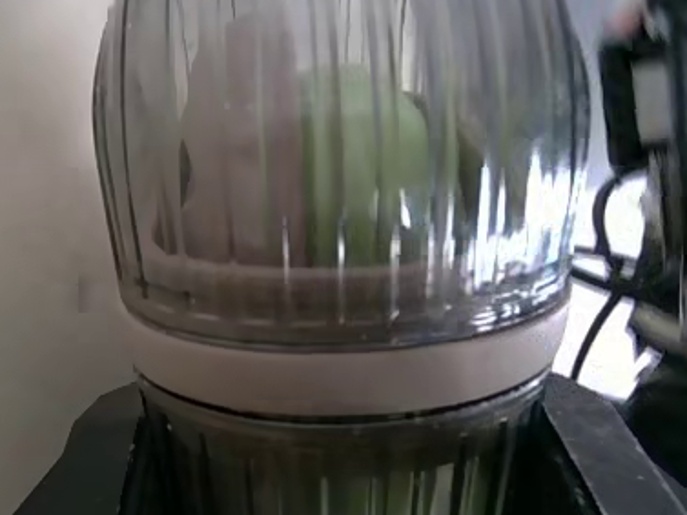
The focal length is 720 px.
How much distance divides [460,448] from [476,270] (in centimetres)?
1.6

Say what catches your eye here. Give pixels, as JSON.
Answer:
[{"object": "white band", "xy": [345, 373]}]

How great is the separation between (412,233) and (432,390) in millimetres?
13

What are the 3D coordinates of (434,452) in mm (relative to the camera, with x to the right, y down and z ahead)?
(8, 17, 63)

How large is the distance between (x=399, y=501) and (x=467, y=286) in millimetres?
20

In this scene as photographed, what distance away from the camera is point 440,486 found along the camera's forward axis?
0.214ft

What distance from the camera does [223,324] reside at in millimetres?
60

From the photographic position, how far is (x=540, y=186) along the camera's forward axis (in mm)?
65

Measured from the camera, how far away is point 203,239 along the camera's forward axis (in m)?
0.060

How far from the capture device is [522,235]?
65 millimetres

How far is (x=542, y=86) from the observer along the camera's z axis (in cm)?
6.6

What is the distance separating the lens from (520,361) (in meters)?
0.065

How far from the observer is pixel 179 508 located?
71 millimetres

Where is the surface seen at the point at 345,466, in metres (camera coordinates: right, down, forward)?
(0.000, 0.018, 0.062)
